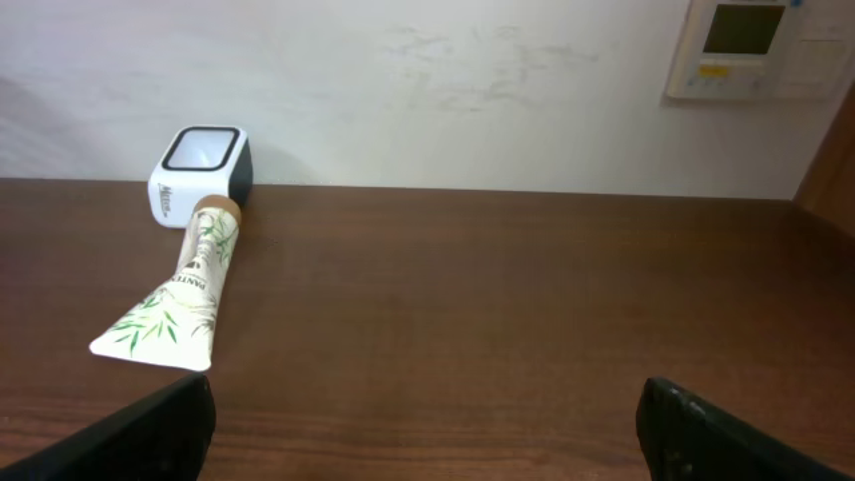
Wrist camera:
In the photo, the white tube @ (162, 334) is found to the left of the gripper.
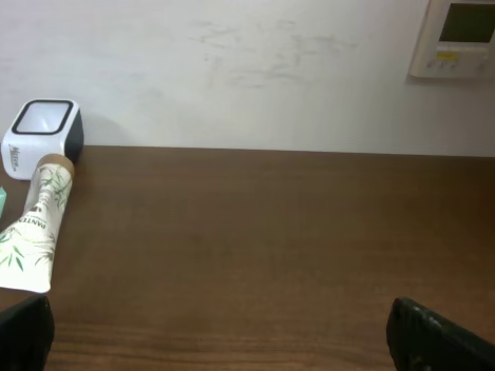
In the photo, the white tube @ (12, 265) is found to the left of the gripper.
